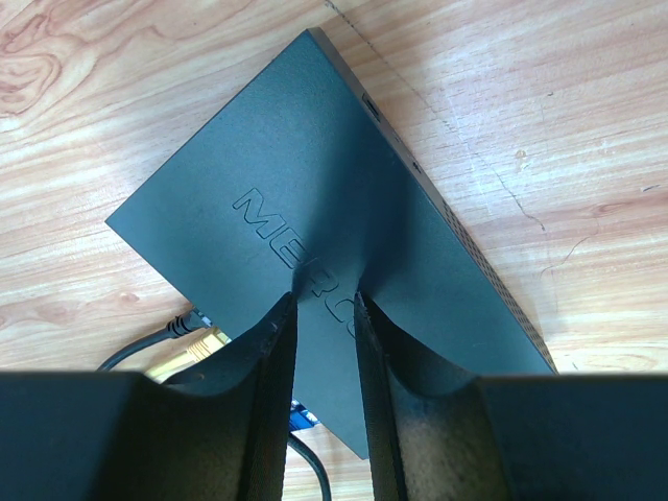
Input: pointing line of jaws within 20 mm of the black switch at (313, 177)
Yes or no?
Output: no
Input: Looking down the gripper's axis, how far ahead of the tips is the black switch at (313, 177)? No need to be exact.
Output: 2 cm
